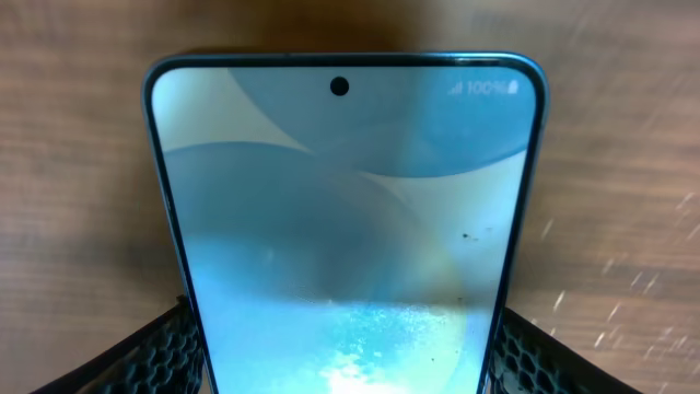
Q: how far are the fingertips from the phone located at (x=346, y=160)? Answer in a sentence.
Distance from the claw tips to the phone is estimated at 4.9 centimetres.
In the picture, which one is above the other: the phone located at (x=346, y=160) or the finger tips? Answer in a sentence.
The phone located at (x=346, y=160) appears above the finger tips in the picture.
